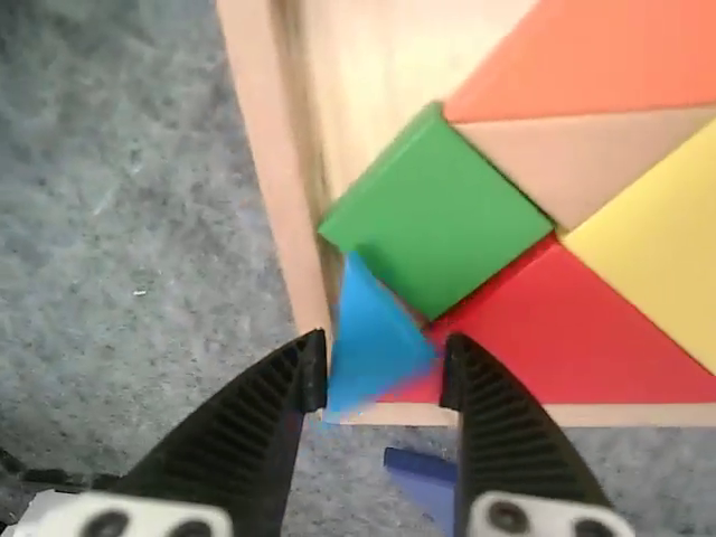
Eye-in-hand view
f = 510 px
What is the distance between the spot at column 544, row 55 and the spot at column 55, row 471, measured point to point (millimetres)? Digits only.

212

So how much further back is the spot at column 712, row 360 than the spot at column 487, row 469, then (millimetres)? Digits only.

38

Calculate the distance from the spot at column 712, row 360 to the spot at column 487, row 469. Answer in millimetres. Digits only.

76

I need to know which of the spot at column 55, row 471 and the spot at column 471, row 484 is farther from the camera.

spot at column 55, row 471

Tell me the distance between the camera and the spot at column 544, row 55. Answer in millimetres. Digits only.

97

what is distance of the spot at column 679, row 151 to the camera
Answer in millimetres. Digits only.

97

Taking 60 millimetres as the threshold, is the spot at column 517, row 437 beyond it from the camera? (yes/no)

Yes

